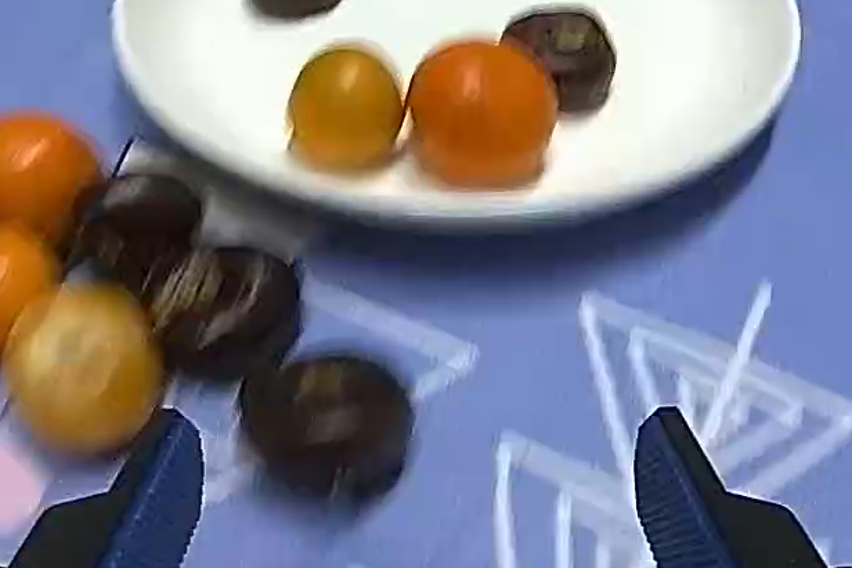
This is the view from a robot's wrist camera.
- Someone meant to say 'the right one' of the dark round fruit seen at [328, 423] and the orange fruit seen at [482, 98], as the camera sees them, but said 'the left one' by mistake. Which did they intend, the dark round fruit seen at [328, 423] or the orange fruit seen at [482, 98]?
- the orange fruit
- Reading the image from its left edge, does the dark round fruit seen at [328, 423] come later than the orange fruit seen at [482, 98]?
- no
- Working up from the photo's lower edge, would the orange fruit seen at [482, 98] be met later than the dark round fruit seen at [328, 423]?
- yes
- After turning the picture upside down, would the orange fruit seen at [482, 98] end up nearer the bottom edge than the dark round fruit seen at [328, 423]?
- yes
